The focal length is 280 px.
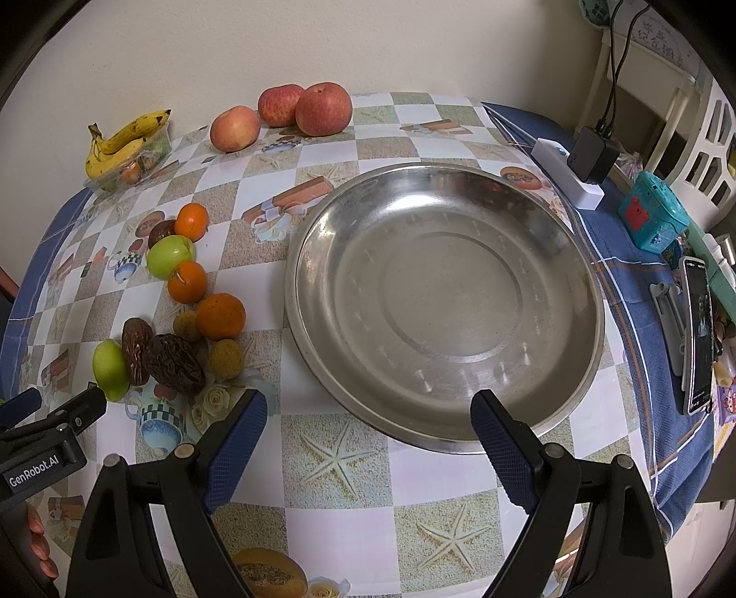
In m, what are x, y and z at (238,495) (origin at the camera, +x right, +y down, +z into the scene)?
(-0.082, 0.115, 0.141)

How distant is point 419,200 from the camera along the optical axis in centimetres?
23.6

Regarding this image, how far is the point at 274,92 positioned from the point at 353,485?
0.464 m

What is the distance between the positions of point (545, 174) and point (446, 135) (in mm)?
140

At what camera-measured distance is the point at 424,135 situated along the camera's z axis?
30.2 cm

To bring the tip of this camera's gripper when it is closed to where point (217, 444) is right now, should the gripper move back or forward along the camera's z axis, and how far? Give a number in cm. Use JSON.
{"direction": "back", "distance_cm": 5.7}

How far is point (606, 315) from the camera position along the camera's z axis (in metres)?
0.185

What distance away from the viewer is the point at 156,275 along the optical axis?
0.665 ft

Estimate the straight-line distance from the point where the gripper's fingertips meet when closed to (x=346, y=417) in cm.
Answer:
4.7

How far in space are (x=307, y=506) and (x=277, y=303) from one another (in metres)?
0.143

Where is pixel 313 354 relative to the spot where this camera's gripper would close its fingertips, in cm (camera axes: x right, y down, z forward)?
(-3.0, -1.6, 2.2)

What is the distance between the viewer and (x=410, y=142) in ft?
0.927

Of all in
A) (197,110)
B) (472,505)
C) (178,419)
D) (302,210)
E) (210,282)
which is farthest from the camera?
(197,110)

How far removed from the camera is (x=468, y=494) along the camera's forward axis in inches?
5.47

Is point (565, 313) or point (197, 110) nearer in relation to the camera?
point (565, 313)

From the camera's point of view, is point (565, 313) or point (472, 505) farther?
point (565, 313)

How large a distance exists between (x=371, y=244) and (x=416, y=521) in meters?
0.201

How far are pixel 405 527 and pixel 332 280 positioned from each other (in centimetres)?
17.2

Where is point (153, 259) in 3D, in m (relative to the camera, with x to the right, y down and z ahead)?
(-0.188, -0.050, 0.194)

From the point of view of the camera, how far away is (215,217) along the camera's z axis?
0.252 m

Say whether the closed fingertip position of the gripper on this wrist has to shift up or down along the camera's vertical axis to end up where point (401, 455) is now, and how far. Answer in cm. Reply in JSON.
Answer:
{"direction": "down", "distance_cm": 4.7}

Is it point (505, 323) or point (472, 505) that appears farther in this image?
point (505, 323)

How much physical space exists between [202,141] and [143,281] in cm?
29.8

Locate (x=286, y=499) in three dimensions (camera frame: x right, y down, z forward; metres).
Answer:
(-0.049, 0.112, 0.142)

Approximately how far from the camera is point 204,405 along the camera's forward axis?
0.552ft

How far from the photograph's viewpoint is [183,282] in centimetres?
18.5

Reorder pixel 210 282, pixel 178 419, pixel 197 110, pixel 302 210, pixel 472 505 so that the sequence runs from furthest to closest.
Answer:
1. pixel 197 110
2. pixel 302 210
3. pixel 210 282
4. pixel 178 419
5. pixel 472 505
